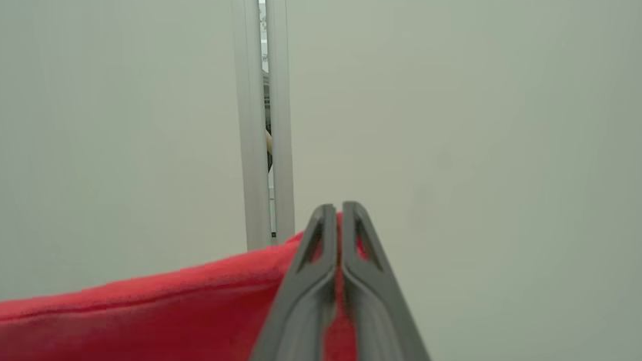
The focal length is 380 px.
please estimate depth for the spot at x=155, y=138
~60 cm
From the spot at x=10, y=40, how far is the spot at x=215, y=219?
~45 cm
Can you tell how far the spot at x=583, y=309 is from the camera?
~54 cm
What's the depth of the spot at x=501, y=43 in this frame?
~52 cm
For this image, determine the depth of the spot at x=215, y=219.
~60 cm
